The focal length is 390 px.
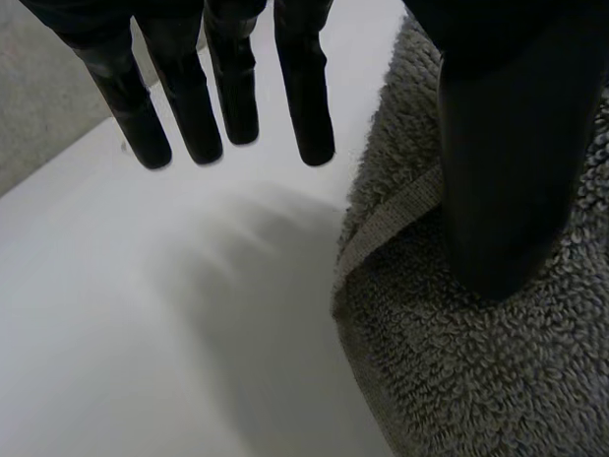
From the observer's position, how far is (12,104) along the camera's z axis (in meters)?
0.466

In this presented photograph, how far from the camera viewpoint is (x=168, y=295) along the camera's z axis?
0.286m

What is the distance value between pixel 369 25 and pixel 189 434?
0.491 m

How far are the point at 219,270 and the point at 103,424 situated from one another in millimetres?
121

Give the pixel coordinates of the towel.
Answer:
(458,386)

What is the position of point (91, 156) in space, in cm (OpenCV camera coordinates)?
(-26.0, -8.9, 46.8)

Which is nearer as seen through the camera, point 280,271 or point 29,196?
point 280,271

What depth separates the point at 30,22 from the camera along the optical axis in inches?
17.84

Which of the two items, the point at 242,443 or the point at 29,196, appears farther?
the point at 29,196

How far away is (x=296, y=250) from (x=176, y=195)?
0.151m

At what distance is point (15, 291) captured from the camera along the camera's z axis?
33.0cm

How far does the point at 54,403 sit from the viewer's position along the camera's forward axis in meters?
0.253

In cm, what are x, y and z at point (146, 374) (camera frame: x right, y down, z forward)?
(-10.3, 9.5, 24.9)

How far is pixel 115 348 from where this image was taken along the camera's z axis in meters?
0.270

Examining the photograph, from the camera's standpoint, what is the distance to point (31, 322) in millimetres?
302

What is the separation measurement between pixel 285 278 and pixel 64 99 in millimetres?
431

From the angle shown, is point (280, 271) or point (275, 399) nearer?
point (275, 399)

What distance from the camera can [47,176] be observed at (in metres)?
0.469
